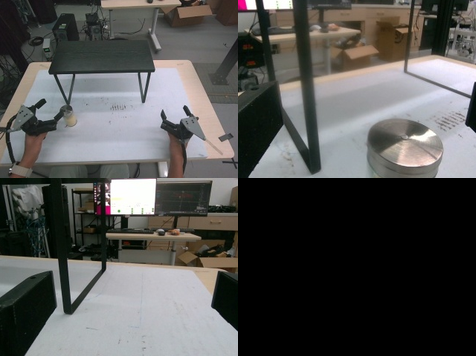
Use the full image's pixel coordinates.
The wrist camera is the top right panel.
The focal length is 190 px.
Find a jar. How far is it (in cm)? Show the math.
Pixel: (404, 153)
Endpoints: (367, 151), (443, 151)
Size in the image = 443 - 367 = 76 px
Physical size ~ 4.7 cm
Distance = focal length * physical size / size in the image = 190 * 4.7 / 76 = 11.8 cm
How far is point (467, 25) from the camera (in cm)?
293.3
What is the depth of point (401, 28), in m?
2.808
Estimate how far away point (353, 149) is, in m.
0.256
